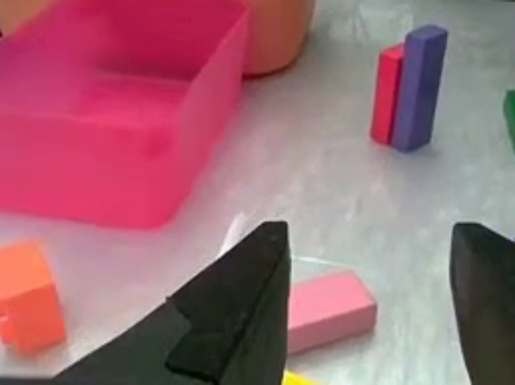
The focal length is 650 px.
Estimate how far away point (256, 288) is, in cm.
8.0
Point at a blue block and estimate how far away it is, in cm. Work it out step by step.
Location: (428, 38)
Endpoints: (411, 150), (427, 27)
Size in pixels = sqrt((427 - 411)^2 + (150 - 27)^2) = 124 px
Real size ≈ 7.7 cm
Distance = focal length * real size / size in pixels = 650 * 7.7 / 124 = 40.4 cm
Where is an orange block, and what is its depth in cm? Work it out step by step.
Location: (22, 298)
Endpoints: (7, 247), (39, 349)
Size in pixels = sqrt((39 - 7)^2 + (349 - 247)^2) = 107 px
Real size ≈ 4.4 cm
Distance = focal length * real size / size in pixels = 650 * 4.4 / 107 = 26.7 cm
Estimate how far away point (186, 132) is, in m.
0.33
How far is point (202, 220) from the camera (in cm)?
33.9
